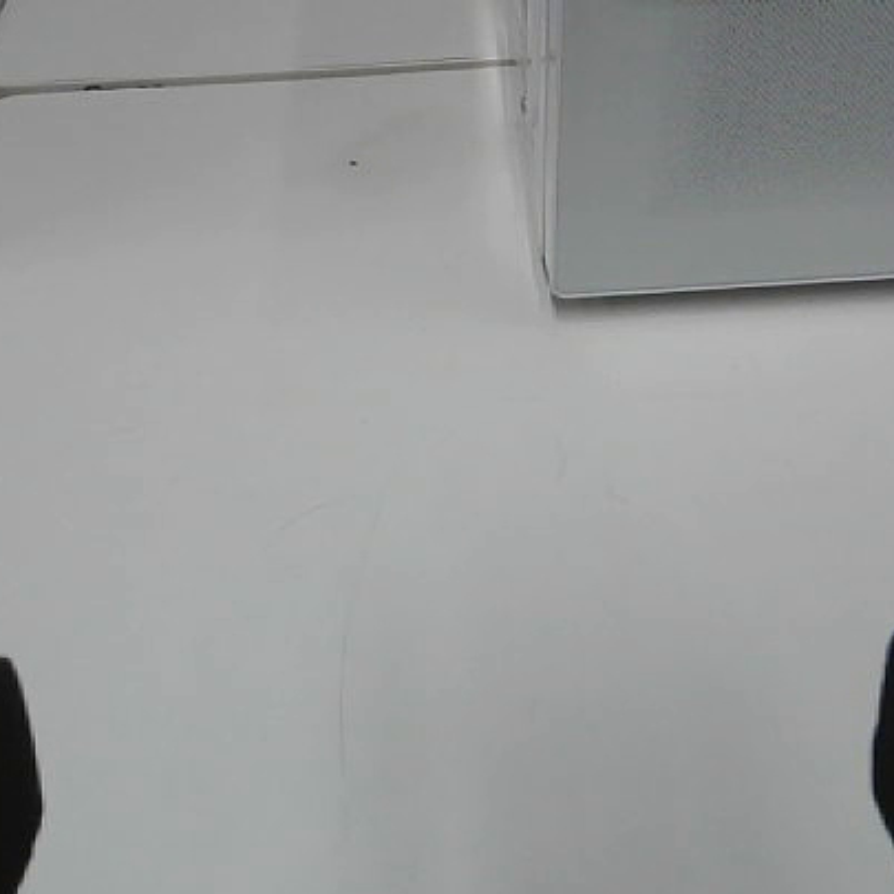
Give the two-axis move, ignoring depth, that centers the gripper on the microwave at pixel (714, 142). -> Right 114mm, then up 42mm.
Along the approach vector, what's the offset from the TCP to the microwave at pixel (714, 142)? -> 382mm.
